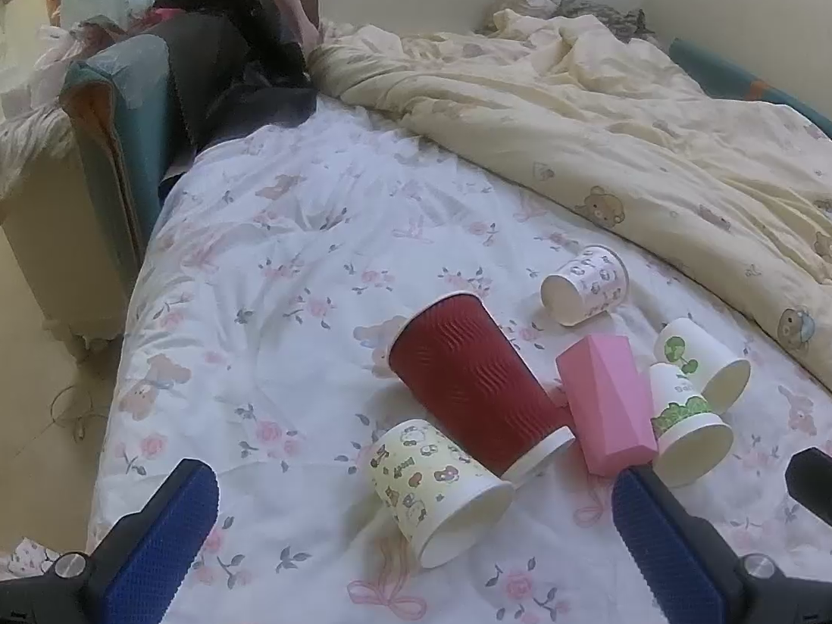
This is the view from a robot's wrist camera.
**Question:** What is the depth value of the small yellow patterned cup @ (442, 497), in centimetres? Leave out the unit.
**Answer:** 23.5

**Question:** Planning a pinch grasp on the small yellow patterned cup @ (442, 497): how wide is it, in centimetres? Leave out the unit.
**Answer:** 5.5

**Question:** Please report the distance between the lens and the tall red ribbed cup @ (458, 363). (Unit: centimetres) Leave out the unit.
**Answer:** 31.1

